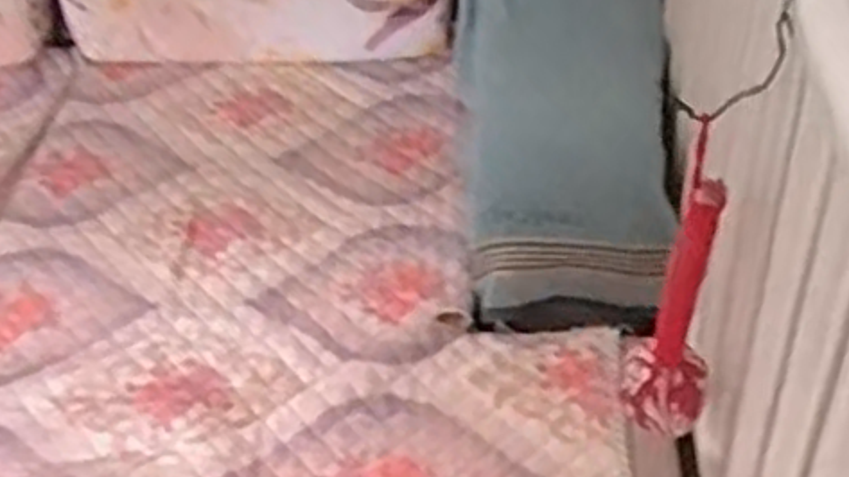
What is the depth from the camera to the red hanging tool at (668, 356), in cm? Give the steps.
Opposite edges: (706, 114), (670, 436)
True span parallel to the image plane ≈ 25.7 cm
Span in the image = √((706 - 670)² + (436 - 114)²) = 324 px
Focal length ≈ 1110 px
Depth = focal length × true span / span in the image = 1110 × 25.7 / 324 = 88.0 cm
